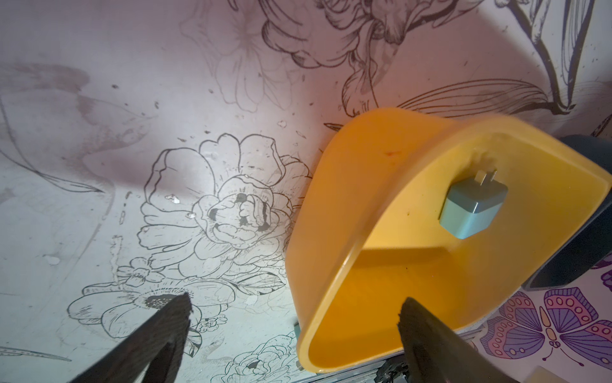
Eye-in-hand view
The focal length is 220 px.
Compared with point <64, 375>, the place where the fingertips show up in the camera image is higher.
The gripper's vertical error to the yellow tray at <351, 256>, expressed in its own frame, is 30 mm up.
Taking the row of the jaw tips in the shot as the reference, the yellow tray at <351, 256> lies above it.
